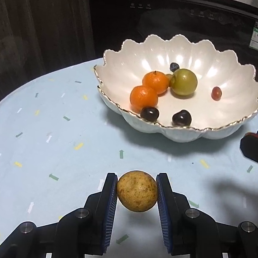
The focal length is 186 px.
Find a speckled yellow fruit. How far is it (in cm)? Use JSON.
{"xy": [136, 191], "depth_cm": 10.4}
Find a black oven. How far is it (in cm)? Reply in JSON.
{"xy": [187, 13], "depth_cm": 43.3}
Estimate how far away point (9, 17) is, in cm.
33.2
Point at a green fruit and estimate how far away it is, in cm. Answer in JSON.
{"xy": [183, 82], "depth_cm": 29.3}
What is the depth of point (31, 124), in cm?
29.0
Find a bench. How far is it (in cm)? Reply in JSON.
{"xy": [54, 137], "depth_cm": 27.1}
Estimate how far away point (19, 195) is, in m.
0.201
